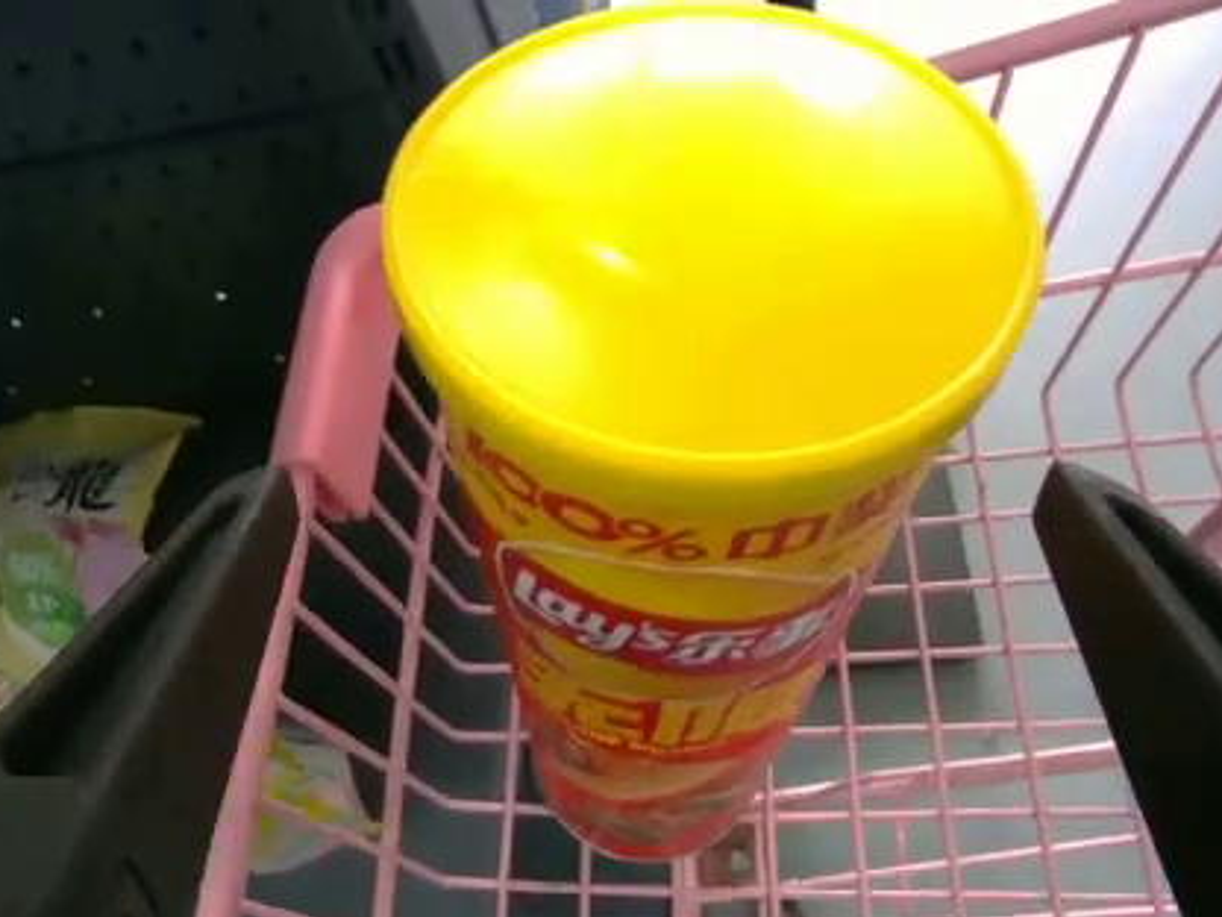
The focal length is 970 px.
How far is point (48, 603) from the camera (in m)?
0.26
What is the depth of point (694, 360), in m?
0.10
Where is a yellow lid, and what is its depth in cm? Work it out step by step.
Position in the image: (712, 221)
Opposite edges: (386, 241), (1041, 241)
Span in pixels = 1041 − 386 = 655 px
Real span ≈ 7.1 cm
Depth = focal length × real span ÷ span in pixels = 970 × 7.1 ÷ 655 = 10.5 cm
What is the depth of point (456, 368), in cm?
9.7
